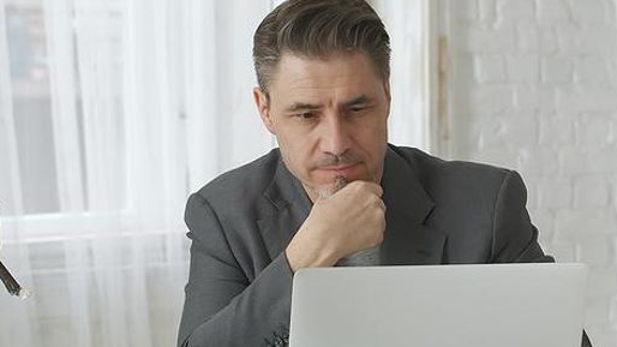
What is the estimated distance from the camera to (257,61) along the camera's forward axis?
7.77ft

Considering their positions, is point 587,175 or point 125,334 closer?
point 125,334

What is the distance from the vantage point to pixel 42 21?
3.58 m

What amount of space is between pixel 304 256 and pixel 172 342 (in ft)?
5.92

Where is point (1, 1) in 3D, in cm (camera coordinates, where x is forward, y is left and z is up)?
(348, 62, 35)

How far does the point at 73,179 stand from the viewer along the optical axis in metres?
3.60

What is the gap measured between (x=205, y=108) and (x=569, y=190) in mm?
1288

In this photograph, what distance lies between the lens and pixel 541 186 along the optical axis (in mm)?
4645

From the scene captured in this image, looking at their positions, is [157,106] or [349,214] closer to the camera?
[349,214]

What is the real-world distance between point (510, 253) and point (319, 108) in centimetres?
36

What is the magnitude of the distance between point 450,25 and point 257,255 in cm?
216

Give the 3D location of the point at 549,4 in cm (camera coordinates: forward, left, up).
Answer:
(466, -66, 47)

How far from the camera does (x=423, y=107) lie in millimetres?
4345

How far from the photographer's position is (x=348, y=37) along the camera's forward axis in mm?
2288

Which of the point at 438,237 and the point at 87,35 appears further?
the point at 87,35

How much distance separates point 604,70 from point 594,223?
44 cm

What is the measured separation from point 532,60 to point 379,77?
2.40 meters

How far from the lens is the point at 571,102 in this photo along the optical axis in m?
4.71

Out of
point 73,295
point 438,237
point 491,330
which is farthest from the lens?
point 73,295

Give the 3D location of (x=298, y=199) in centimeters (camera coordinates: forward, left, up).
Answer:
(243, 1, -4)

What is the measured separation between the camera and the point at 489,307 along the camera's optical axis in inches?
71.0

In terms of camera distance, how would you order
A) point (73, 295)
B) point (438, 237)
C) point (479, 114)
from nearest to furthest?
1. point (438, 237)
2. point (73, 295)
3. point (479, 114)

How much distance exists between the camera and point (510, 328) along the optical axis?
181 cm
